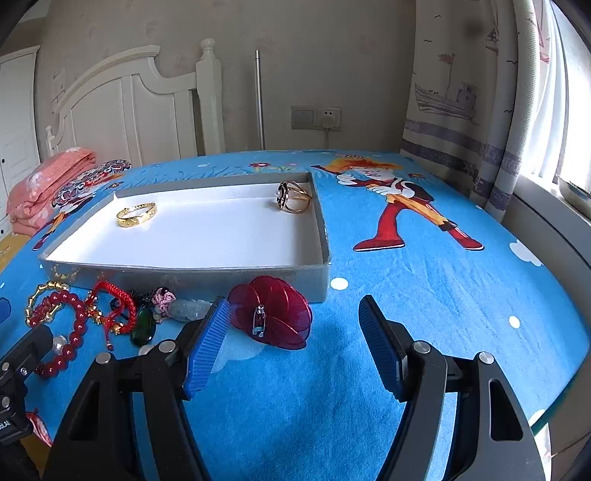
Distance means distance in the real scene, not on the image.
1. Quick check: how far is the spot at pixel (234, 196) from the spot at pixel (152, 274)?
In the real scene, the spot at pixel (234, 196) and the spot at pixel (152, 274) are separated by 16.5cm, point to point.
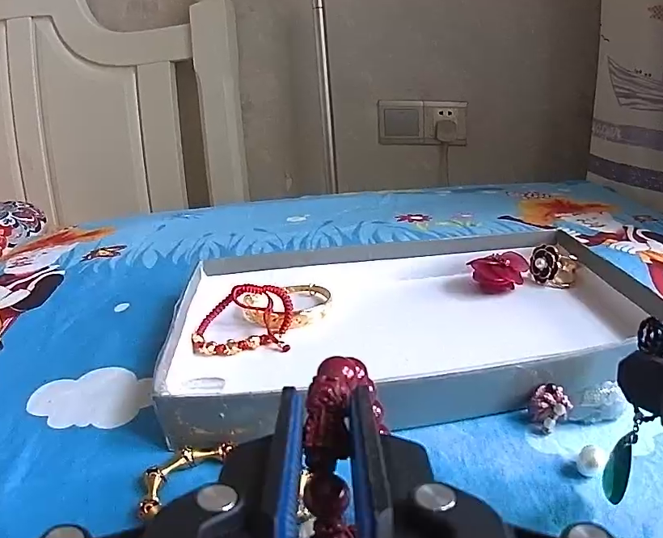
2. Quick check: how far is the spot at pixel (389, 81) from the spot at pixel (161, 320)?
In the real scene, the spot at pixel (389, 81) and the spot at pixel (161, 320) are separated by 71.6cm, point to point.
